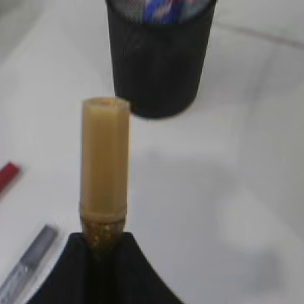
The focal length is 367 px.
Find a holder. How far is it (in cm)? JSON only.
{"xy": [161, 63], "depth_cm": 27.4}
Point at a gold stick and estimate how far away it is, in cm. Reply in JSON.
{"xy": [106, 157], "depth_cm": 9.9}
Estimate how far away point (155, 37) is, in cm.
25.2
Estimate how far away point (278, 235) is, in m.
0.284
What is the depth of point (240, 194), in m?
0.303
